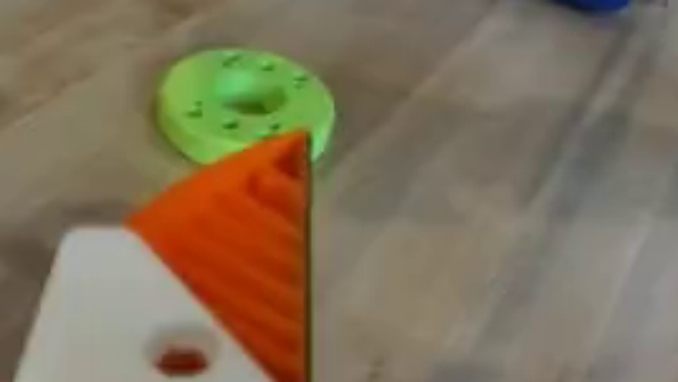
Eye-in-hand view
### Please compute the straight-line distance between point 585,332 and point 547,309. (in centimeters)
2 centimeters.

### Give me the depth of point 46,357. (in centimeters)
11 centimeters.

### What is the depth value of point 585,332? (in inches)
16 inches.

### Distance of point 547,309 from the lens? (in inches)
16 inches.

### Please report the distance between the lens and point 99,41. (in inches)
20 inches.

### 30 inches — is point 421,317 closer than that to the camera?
Yes.

